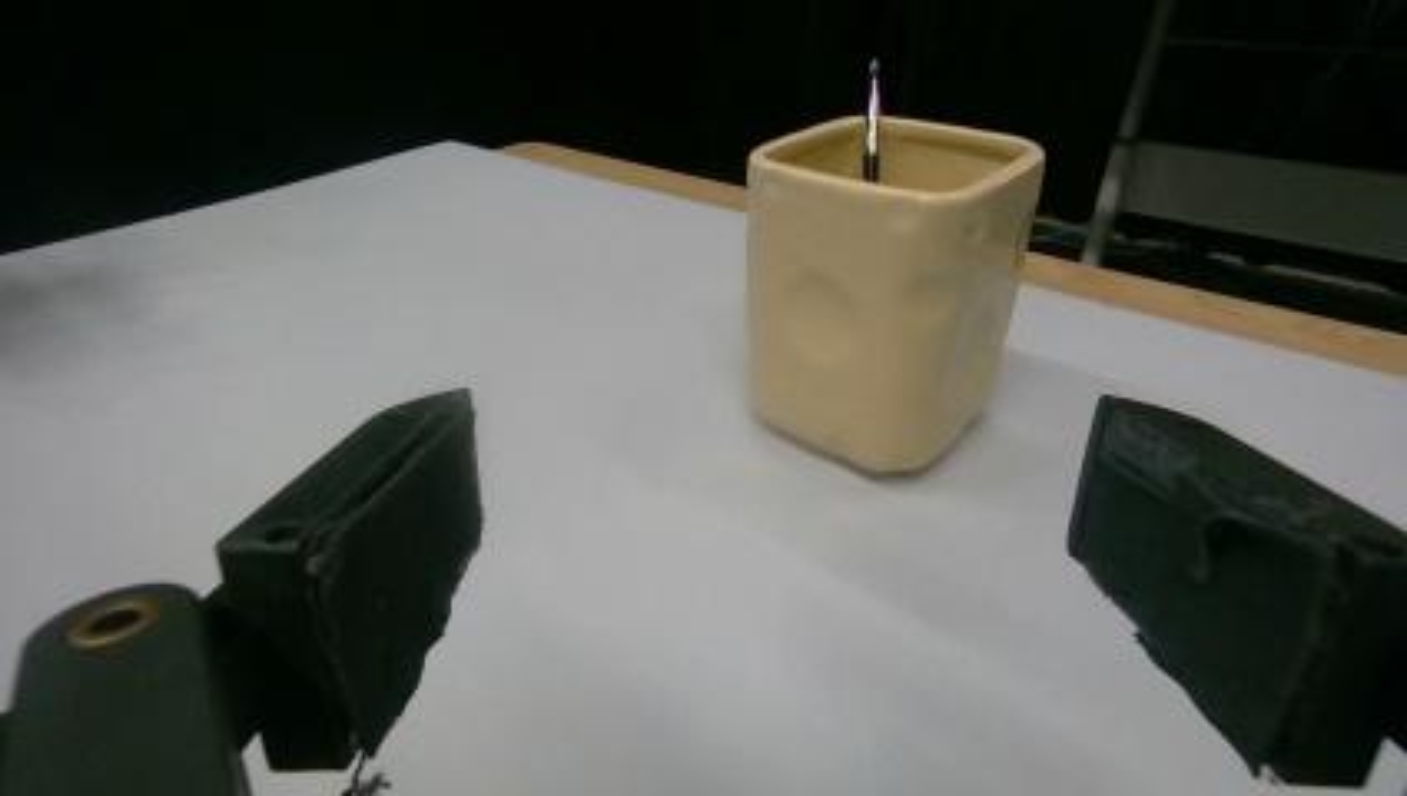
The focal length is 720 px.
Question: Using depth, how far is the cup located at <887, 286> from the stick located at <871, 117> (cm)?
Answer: Looks like 9.4 centimetres.

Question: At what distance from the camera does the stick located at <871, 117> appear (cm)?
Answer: The camera is 28.0 centimetres from the stick located at <871, 117>.

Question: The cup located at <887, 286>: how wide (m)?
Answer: 0.097 metres

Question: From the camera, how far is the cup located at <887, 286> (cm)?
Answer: Approximately 22.3 centimetres.

